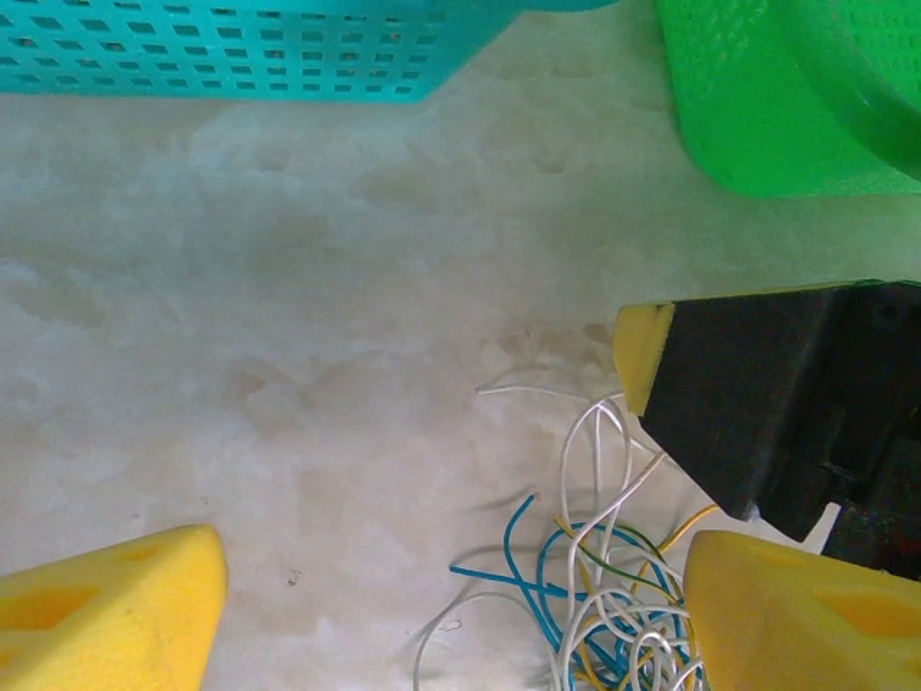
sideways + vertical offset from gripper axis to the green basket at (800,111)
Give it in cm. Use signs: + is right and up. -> [11, 6]
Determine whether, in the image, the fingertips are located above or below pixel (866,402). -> below
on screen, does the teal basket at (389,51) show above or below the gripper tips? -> above
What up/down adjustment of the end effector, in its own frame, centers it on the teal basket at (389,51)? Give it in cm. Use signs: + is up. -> 8
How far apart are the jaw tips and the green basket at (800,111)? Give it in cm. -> 18
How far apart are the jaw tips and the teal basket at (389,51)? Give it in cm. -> 14
